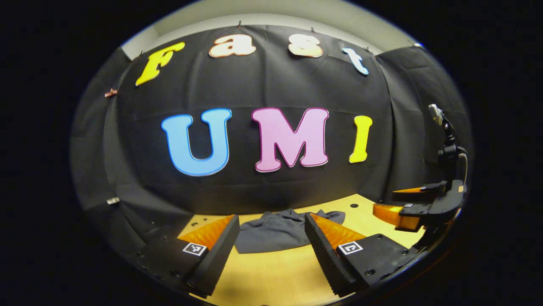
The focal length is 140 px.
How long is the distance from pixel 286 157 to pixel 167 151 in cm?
57.6

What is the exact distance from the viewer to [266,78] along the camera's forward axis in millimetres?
523

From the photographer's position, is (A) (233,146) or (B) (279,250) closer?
(B) (279,250)

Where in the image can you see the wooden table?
(271, 272)

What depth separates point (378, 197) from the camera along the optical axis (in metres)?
0.803

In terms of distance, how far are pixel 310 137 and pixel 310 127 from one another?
0.057m

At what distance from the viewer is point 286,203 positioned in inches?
27.95

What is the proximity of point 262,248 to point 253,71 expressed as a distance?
0.867m

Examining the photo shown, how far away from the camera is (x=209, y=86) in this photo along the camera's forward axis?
49.2 cm

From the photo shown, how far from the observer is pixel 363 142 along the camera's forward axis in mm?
657

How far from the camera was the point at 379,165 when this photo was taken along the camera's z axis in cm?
72.8

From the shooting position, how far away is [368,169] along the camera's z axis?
72.2 centimetres

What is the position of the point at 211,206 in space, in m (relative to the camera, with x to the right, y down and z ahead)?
(-0.327, 0.309, 0.653)

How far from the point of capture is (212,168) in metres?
0.574

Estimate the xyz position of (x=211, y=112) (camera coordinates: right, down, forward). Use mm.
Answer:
(-254, -217, 520)

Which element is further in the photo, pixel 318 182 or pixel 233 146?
pixel 318 182

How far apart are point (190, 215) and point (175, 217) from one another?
0.349ft

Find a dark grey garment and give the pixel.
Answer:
(275,231)

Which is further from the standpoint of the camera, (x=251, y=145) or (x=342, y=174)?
(x=342, y=174)
